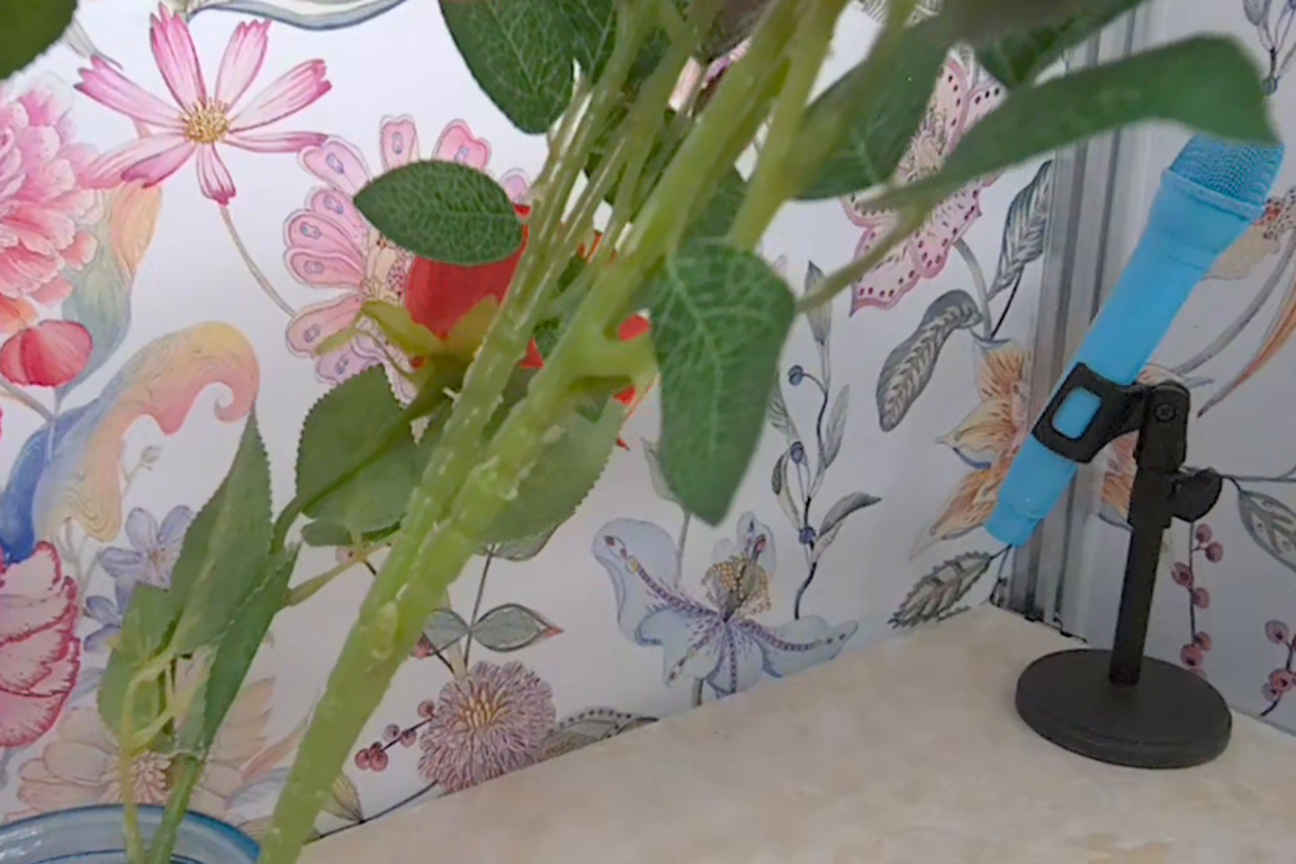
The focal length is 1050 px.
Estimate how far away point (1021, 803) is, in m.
0.567
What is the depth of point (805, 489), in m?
0.690
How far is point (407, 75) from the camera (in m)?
0.503
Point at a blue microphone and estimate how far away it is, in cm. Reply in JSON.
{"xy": [1215, 193], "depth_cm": 52.1}
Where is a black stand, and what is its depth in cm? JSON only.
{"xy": [1121, 708], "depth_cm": 62.0}
